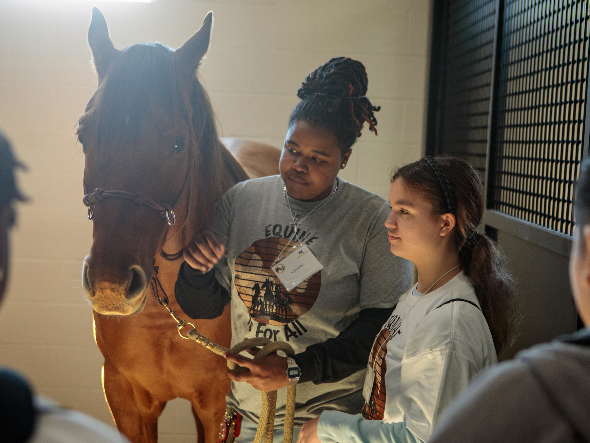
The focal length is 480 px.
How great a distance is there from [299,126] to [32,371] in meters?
2.34

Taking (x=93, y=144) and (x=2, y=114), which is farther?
(x=2, y=114)

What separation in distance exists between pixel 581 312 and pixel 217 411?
4.01ft

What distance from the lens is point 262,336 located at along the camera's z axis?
116 cm

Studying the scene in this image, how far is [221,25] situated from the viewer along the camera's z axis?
102 inches

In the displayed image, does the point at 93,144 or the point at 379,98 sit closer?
the point at 93,144

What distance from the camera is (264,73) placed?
2648 mm

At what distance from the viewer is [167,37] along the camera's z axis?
259 centimetres

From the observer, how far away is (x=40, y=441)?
34cm

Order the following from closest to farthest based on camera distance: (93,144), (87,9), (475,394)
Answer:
(475,394)
(93,144)
(87,9)

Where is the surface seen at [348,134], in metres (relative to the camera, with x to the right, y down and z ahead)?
(0.13, -0.22, 1.20)

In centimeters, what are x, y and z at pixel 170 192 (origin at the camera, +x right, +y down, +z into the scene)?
(-29, -7, 118)

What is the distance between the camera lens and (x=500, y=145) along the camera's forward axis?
1.78 metres

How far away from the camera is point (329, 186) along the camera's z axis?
48.4 inches

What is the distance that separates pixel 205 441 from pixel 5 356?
1.74 meters

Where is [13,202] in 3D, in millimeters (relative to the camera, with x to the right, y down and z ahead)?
(-206, -14, 369)

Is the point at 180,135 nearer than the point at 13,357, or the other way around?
the point at 180,135

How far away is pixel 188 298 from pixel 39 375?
1977mm

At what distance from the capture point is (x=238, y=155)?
2282 mm

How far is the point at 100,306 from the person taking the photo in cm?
104

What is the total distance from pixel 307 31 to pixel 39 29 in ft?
4.50

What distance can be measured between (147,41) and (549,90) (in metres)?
2.03

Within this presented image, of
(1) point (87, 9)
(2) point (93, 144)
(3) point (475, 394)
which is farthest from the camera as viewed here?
(1) point (87, 9)
